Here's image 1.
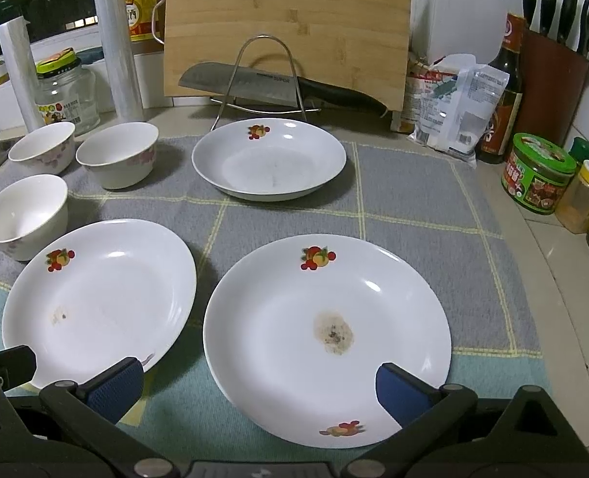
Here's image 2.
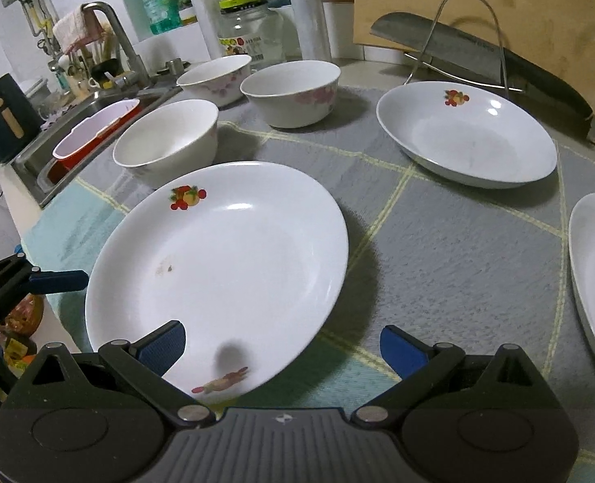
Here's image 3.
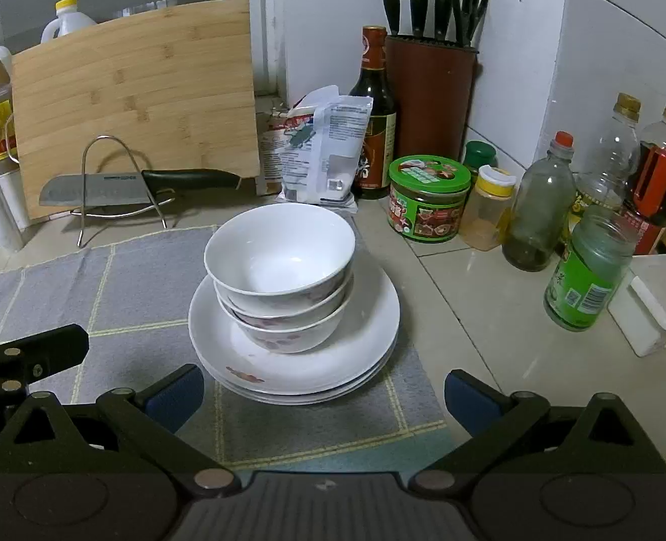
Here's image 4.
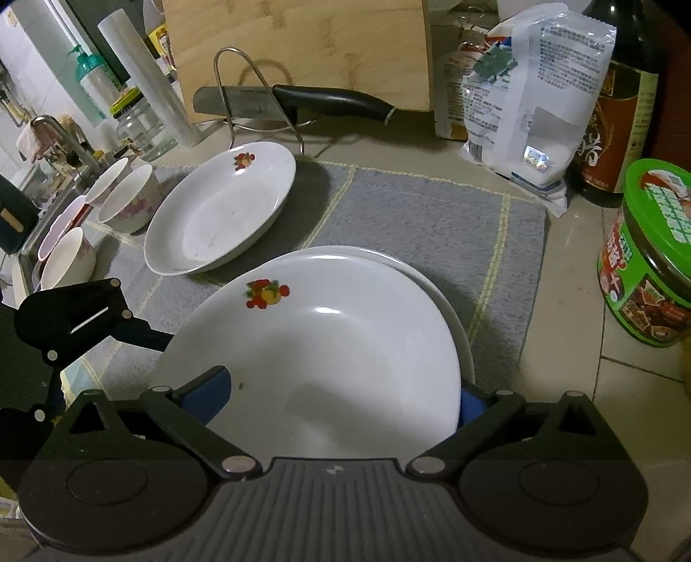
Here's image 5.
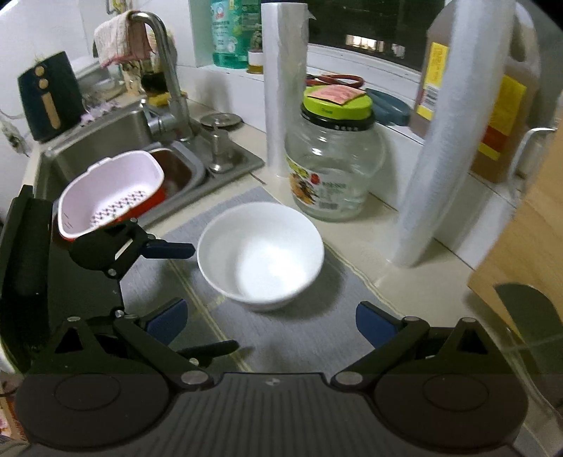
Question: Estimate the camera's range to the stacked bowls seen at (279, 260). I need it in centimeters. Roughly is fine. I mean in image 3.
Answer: ~31cm.

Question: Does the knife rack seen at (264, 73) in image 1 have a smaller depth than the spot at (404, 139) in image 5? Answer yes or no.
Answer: No.

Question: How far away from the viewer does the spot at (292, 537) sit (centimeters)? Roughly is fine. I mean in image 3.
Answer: ~4cm.

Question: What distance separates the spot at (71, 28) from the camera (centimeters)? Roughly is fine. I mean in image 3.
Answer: ~36cm.

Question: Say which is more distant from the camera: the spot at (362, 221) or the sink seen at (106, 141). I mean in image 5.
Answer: The sink seen at (106, 141).

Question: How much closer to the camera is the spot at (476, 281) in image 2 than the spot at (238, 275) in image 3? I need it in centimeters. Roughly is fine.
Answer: 12cm.

